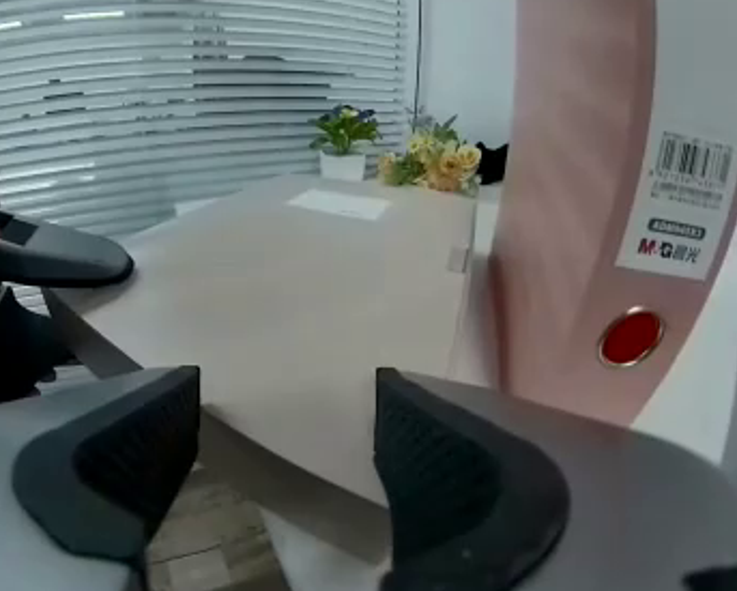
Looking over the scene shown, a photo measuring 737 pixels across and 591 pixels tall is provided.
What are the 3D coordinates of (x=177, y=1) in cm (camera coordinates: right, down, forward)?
(-26.6, -42.9, 29.3)

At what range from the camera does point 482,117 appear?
2.433ft

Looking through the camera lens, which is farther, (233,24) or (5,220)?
(233,24)

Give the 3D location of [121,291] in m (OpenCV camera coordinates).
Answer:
(-0.132, 0.004, 0.147)

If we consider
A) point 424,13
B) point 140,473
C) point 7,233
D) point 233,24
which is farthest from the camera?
point 424,13

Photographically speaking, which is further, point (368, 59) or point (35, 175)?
point (368, 59)

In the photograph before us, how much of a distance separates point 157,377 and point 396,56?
0.736 m

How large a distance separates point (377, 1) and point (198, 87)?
0.416 m

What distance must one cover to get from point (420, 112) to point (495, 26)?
334 mm

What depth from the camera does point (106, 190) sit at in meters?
0.376

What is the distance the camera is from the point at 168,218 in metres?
0.461

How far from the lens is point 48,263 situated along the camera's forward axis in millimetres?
123

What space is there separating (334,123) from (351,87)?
16.2 centimetres

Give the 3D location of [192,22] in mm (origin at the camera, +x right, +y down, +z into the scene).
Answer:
(-252, -406, 325)

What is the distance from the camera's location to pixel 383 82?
58.9cm

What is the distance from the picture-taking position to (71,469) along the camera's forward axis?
40 mm

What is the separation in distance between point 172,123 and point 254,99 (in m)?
0.146

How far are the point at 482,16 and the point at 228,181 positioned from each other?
27.83 inches

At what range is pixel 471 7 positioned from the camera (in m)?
0.566

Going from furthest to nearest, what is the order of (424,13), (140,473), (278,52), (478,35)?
(478,35), (424,13), (278,52), (140,473)

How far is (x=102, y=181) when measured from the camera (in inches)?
14.40

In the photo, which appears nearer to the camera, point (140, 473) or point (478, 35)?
point (140, 473)

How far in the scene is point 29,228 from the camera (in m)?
0.120
